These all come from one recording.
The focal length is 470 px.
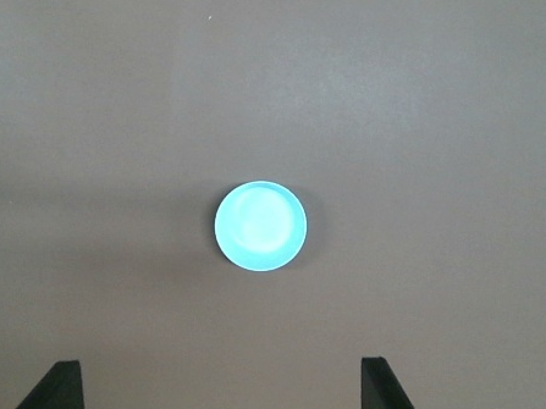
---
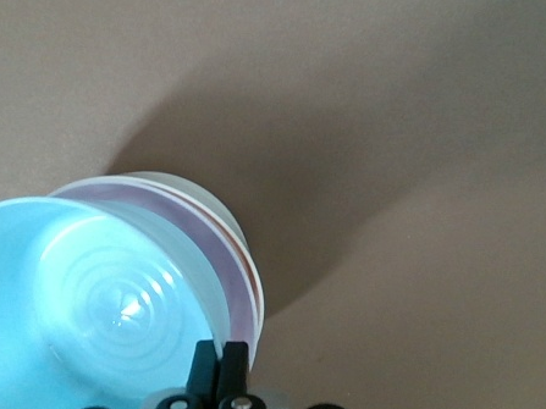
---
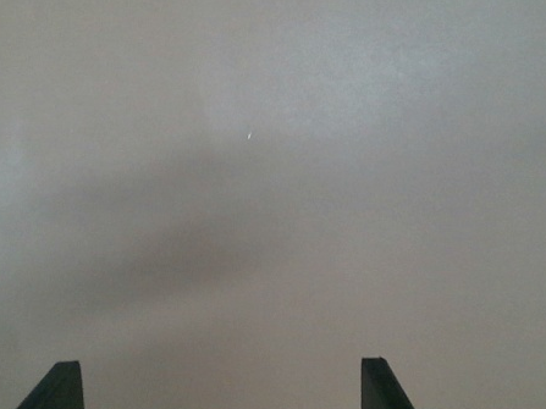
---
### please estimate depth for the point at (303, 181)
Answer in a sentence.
The point at (303, 181) is at a depth of 52.1 cm.

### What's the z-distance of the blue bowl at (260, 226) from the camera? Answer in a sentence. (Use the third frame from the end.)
The distance between the lens and the blue bowl at (260, 226) is 65.2 cm.

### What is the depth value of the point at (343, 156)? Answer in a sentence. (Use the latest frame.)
In camera coordinates, the point at (343, 156) has a depth of 51.6 cm.

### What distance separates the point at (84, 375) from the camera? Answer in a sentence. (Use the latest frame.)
The point at (84, 375) is at a depth of 56.1 cm.

